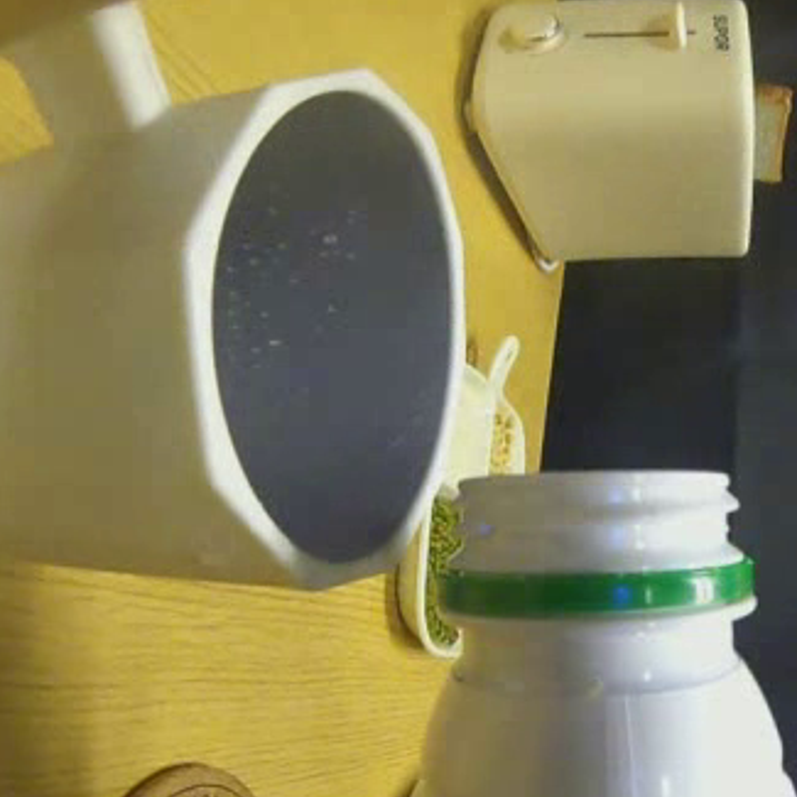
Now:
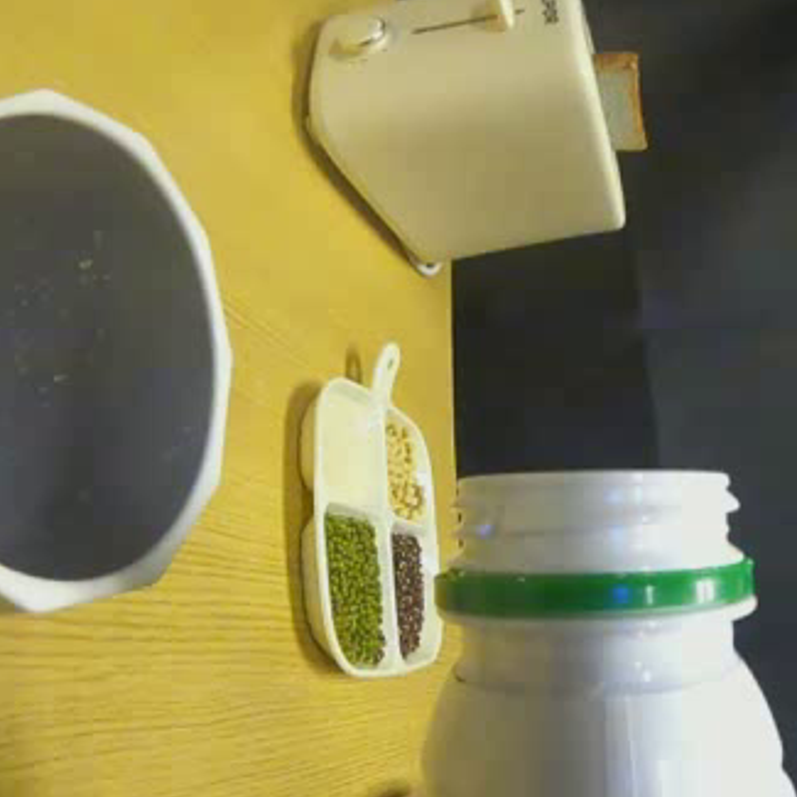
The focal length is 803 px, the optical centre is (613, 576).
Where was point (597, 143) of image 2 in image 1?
[742, 172]
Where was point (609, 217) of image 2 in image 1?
[734, 243]
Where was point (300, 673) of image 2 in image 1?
[384, 644]
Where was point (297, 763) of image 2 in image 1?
[368, 730]
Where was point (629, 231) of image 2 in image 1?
[746, 259]
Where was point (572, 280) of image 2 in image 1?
[675, 296]
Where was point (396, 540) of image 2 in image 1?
hidden
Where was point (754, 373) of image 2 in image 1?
out of view
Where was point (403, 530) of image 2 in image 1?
hidden
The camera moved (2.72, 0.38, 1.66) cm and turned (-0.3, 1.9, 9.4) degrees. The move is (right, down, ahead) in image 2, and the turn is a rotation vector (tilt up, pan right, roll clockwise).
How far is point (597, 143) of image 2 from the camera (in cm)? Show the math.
Same point in image 1: (742, 172)
Lens distortion: too large to triangulate
Estimated depth ≈ 38.4 cm
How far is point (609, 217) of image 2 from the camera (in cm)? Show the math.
Same point in image 1: (734, 243)
Lens distortion: too large to triangulate
Estimated depth ≈ 47.3 cm
